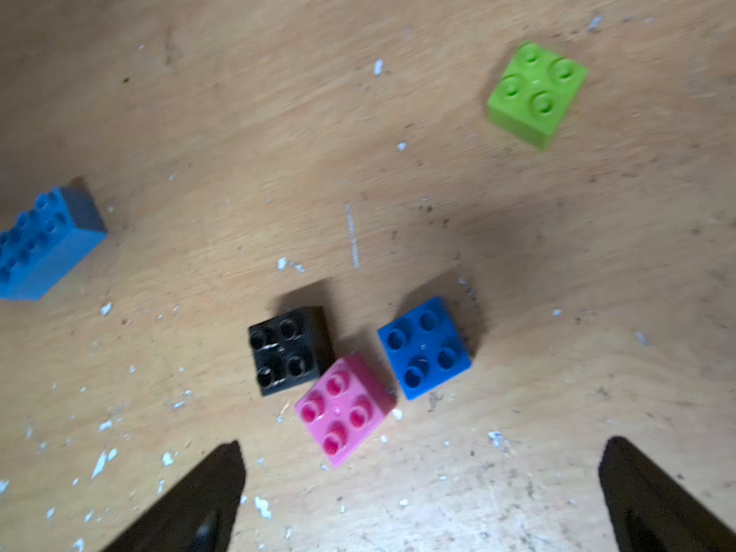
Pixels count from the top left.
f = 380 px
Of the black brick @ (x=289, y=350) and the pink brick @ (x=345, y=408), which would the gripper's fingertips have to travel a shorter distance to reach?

pink brick

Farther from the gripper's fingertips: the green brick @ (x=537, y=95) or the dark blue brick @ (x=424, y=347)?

green brick

